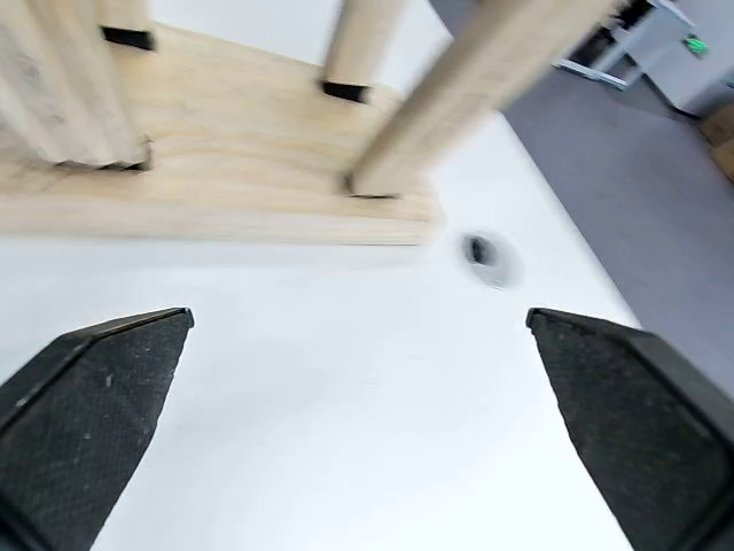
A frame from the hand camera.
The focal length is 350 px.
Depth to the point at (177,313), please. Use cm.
About 9 cm.

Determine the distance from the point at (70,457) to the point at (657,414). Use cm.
About 10 cm.

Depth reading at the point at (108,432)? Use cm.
About 7 cm.

